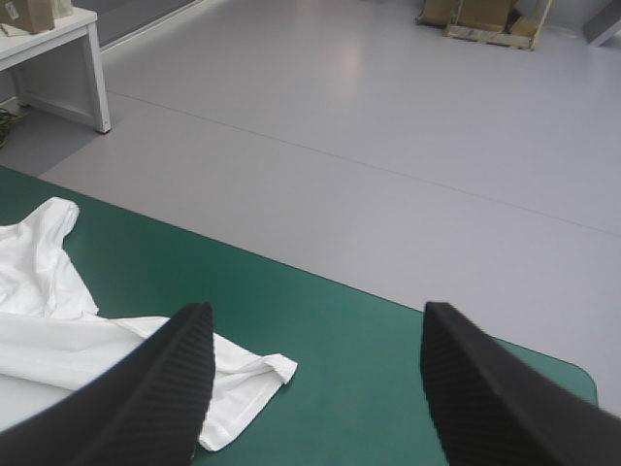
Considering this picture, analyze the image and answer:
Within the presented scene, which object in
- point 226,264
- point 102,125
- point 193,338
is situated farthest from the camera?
point 102,125

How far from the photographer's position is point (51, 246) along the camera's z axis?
79.6 centimetres

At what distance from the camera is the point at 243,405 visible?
0.63 m

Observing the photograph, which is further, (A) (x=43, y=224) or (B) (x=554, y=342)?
(B) (x=554, y=342)

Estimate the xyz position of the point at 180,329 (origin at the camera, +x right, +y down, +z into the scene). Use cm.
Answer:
(-2.7, 2.5, 10.2)

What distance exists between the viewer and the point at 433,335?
111mm

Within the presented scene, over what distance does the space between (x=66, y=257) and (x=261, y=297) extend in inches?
12.82

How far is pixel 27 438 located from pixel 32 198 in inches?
38.22

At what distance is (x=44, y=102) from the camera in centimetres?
260.6

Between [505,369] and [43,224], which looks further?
[43,224]

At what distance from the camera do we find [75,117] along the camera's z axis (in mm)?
2572

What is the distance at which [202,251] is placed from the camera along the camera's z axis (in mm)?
851

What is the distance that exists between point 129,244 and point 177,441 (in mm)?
805

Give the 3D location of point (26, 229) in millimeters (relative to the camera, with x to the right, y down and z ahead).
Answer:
(-474, 32, 813)

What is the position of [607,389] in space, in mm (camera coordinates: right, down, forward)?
(968, 583, 1569)

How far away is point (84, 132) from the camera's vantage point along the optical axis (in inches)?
99.98

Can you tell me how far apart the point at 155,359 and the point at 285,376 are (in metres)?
0.61

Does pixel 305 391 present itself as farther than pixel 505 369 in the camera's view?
Yes

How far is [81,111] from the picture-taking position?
2.56m

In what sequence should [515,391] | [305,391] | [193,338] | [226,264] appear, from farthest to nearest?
[226,264] > [305,391] > [193,338] > [515,391]

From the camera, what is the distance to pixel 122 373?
86 mm

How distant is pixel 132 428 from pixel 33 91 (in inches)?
118.23

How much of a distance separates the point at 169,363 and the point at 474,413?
0.188ft
